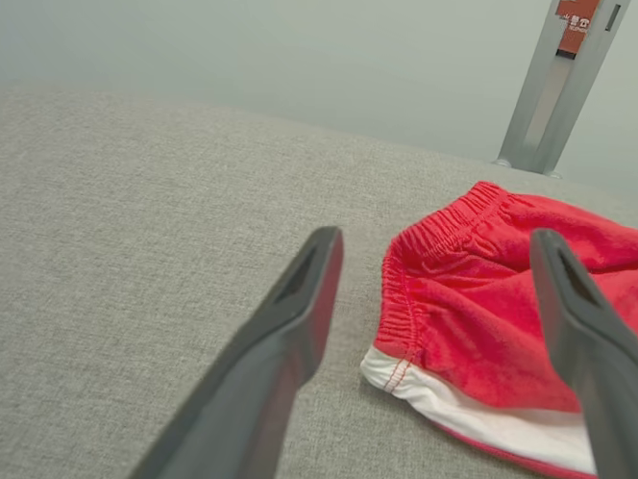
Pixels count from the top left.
Tell me the distance from the camera to pixel (391, 375). In m, please. Roughly is fine. Answer in JSON. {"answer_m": 0.19}
Identify the one closer to the camera: pixel (367, 381) or pixel (22, 34). Answer in JSON. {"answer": "pixel (367, 381)"}
Let me know the depth of pixel (349, 54). In m, please. Roughly is fine. Answer in JSON. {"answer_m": 0.66}
What depth would a depth sensor at the camera report for pixel (260, 365)? In m, please. Roughly is fine. Answer in JSON. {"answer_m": 0.08}
